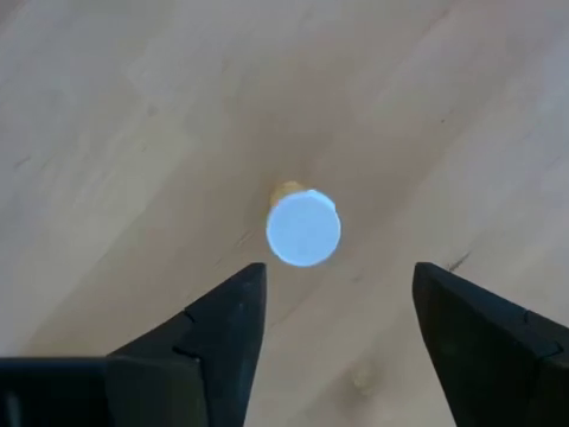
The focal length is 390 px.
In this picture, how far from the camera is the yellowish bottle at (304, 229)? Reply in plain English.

It's roughly 0.143 metres from the lens.

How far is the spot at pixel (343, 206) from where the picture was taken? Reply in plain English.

The spot at pixel (343, 206) sits about 0.205 metres away.

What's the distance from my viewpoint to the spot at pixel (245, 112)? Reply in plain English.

Its depth is about 0.190 metres.

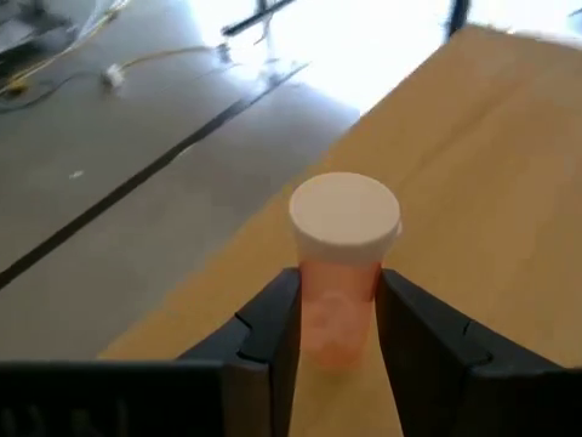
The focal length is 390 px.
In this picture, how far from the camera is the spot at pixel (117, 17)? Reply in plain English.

It's roughly 2.884 metres from the lens.

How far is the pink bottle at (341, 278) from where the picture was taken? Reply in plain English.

The pink bottle at (341, 278) sits about 0.101 metres away.

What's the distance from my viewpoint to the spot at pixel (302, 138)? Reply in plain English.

Its depth is about 1.809 metres.

